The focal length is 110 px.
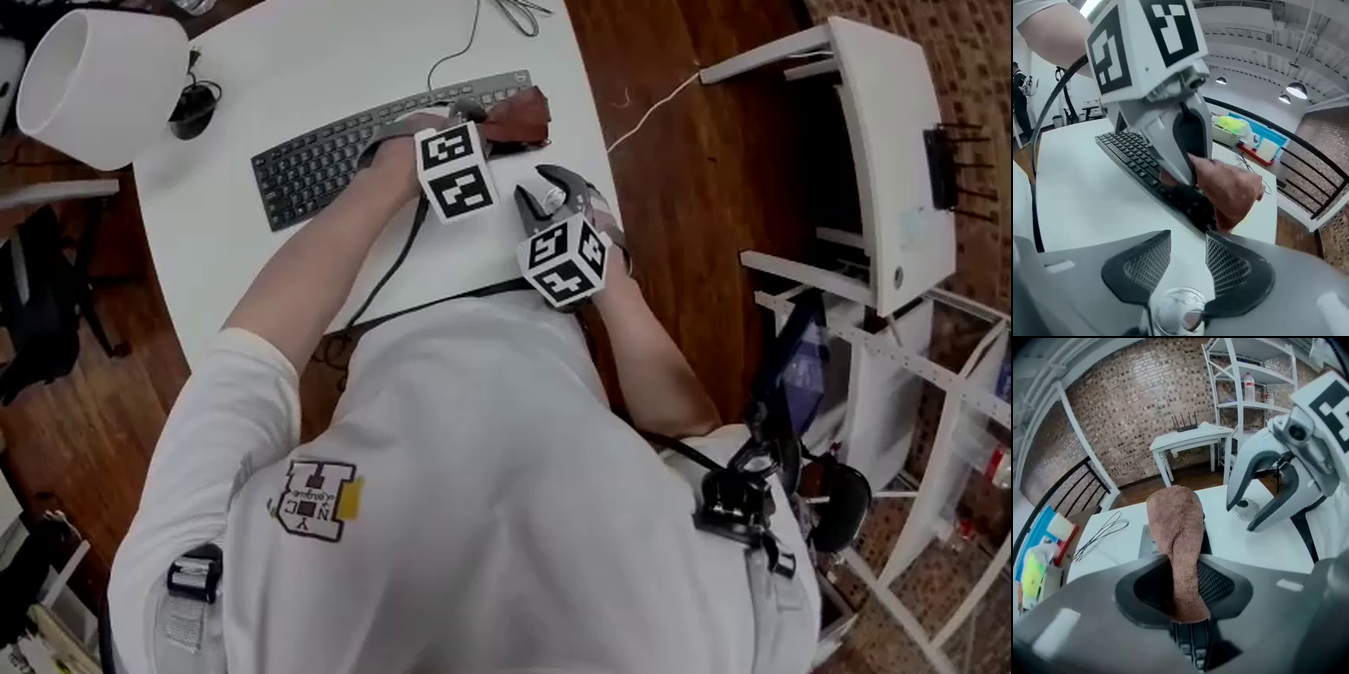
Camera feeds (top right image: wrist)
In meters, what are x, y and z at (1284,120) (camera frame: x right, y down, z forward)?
(3.991, -1.923, 3.421)

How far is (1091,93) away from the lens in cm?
251.0

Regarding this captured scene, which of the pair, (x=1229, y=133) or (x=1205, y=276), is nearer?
(x=1205, y=276)

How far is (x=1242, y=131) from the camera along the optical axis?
498 mm

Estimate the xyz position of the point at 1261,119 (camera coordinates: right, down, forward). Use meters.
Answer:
(0.992, -0.623, 1.211)

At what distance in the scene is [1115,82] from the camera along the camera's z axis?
6.4 cm

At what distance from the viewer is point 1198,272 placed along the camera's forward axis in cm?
11.1

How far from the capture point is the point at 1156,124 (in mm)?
103

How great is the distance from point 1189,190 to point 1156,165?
0.300ft

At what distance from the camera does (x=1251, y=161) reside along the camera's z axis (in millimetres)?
438

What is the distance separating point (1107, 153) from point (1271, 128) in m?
1.649

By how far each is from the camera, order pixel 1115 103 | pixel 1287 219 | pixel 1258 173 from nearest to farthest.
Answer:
1. pixel 1115 103
2. pixel 1258 173
3. pixel 1287 219

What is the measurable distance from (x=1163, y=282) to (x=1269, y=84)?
19.400 ft

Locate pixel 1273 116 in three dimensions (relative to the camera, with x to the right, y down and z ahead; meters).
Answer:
(3.581, -2.092, 3.584)

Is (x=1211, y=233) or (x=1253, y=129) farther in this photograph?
(x=1253, y=129)

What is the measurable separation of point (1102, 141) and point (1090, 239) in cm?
26.3

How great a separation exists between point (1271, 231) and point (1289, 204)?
187.4cm

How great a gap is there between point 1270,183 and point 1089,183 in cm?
50.0

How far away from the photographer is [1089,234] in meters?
0.121

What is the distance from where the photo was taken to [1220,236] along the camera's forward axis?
0.290ft

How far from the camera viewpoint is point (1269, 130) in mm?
563

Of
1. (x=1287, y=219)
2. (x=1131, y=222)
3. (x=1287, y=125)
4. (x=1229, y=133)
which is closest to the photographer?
(x=1131, y=222)

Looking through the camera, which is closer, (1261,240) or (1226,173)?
(1226,173)
